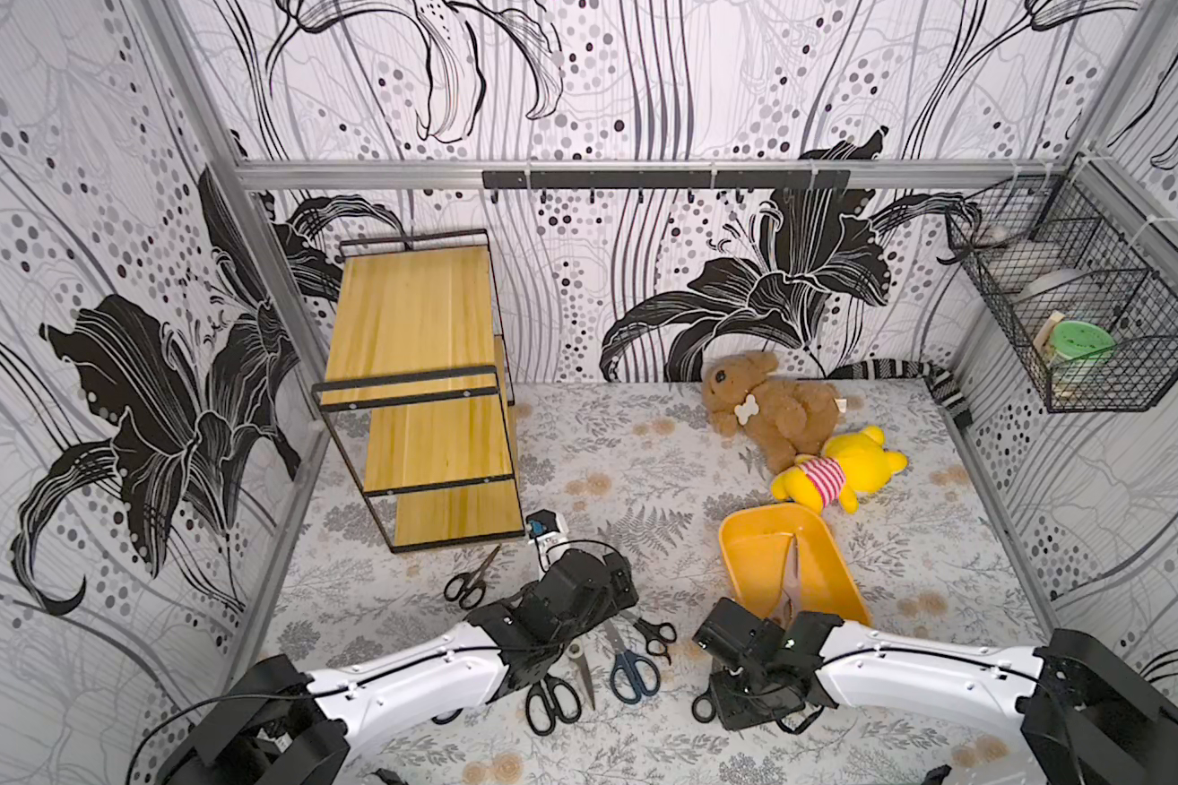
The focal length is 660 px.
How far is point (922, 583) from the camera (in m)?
0.973
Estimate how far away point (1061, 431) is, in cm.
99.0
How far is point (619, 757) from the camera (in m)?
0.823
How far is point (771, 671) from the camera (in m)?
0.630
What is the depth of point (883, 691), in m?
0.555
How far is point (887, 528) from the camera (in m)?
1.041
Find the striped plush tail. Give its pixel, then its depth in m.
(864, 368), 1.238 m
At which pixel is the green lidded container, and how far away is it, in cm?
(1072, 346), 79.8 cm
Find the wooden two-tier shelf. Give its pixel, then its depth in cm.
(423, 418), 95.7 cm
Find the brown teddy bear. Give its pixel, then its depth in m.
(787, 421), 1.034 m
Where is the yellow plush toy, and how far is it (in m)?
(845, 469), 1.030 m
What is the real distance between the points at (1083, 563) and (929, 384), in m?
0.415
